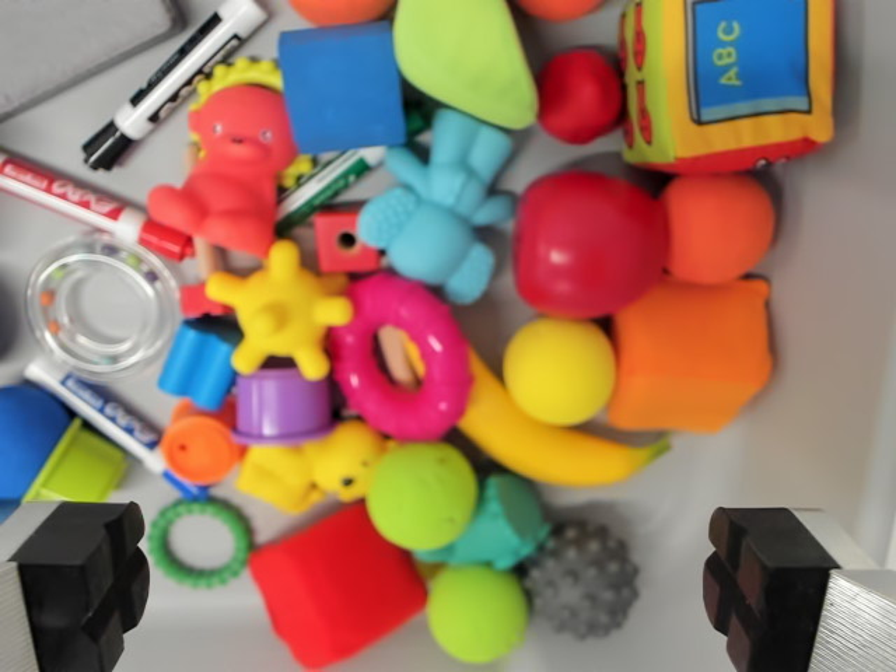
From the camera's angle, does the green ball at pixel x=424, y=489 head right if it's pushed away from the orange ball at pixel x=720, y=213?
Answer: no
If objects in the photo were listed from top to bottom, which of the orange ball at pixel x=720, y=213 or the teal toy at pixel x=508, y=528 would come earlier?
Answer: the orange ball
If a divider is placed between the orange ball at pixel x=720, y=213 and the teal toy, on which side of it in the image does the teal toy end up, right or left?
Answer: left
To crop the orange ball at pixel x=720, y=213 out of the photo while keeping the green ball at pixel x=424, y=489, which edge should you trim from: top or bottom?
Answer: top
